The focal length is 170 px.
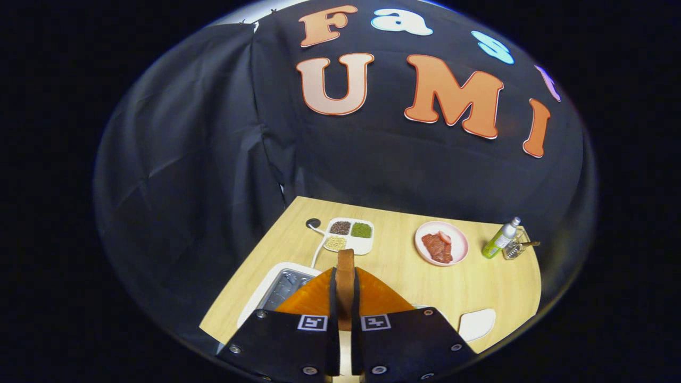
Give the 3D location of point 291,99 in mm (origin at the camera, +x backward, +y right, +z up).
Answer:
(-634, -238, 510)

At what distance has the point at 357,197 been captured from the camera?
85.1 centimetres

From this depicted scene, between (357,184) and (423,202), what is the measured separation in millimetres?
313

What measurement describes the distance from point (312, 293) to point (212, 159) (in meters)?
0.78

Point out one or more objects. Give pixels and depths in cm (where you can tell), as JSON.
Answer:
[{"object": "cable", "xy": [315, 257]}, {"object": "pink plate", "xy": [420, 238], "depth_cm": 53.7}, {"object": "wooden table", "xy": [393, 276], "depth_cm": 42.7}, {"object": "white toaster", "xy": [276, 291], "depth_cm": 26.1}, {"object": "green spray bottle", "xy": [499, 240]}]

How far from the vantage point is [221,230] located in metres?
0.69

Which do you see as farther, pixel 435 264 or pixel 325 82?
pixel 325 82

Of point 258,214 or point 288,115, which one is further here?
point 258,214

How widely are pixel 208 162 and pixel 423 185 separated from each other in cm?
91.8

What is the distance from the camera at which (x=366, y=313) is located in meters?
0.07

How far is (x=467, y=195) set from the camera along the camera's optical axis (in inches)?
23.84

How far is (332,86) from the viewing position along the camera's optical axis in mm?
536

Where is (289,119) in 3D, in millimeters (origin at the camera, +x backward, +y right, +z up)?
(-716, -263, 426)

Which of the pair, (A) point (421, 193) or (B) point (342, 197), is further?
(B) point (342, 197)

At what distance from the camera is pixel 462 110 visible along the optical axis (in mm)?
416

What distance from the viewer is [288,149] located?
839 millimetres

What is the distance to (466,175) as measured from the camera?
560 mm

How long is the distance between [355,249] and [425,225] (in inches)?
10.74
